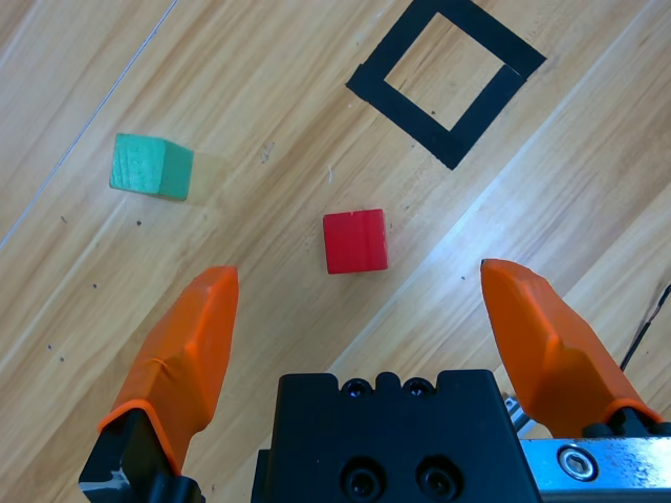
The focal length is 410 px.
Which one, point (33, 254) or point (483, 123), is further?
point (33, 254)

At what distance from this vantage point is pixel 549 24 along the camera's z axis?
11.35 inches

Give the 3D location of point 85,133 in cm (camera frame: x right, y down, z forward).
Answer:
(-21.0, -10.2, 34.4)

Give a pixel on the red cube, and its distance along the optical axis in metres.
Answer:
(355,241), 0.271 metres

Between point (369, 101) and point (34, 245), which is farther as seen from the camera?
point (34, 245)

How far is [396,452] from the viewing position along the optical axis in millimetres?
66

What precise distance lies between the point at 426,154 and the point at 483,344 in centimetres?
14.5

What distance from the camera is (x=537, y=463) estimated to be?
6.7 cm

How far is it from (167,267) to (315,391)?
29.0 cm

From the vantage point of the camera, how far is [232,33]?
1.059 feet

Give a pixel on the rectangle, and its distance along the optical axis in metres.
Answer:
(404, 125), 0.305 metres

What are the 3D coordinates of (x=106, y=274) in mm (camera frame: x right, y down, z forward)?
(-191, 16, 344)

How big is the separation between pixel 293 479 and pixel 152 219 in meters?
0.315

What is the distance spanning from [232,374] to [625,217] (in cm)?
31.2

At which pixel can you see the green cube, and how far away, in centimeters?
(152,167), 29.1 centimeters

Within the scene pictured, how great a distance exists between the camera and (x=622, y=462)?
0.220 ft

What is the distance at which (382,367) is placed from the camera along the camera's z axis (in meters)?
0.311

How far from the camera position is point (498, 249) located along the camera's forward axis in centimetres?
29.7

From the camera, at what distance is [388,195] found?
308 mm

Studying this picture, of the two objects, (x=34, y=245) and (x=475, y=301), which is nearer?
(x=475, y=301)
